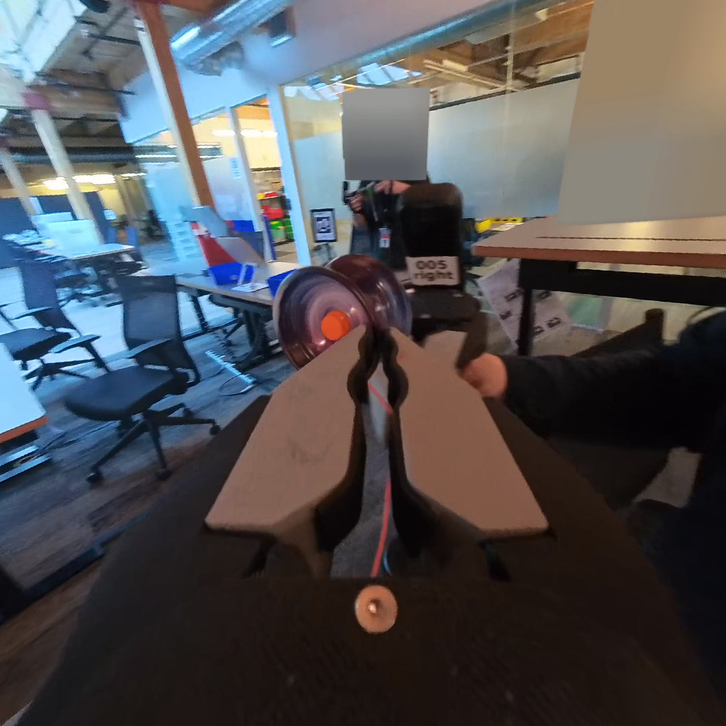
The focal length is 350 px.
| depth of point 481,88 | 3.07 m |
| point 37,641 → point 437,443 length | 1.96 m |
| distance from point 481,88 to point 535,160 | 0.90 m |
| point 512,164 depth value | 2.94 m |
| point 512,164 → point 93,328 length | 5.02 m |
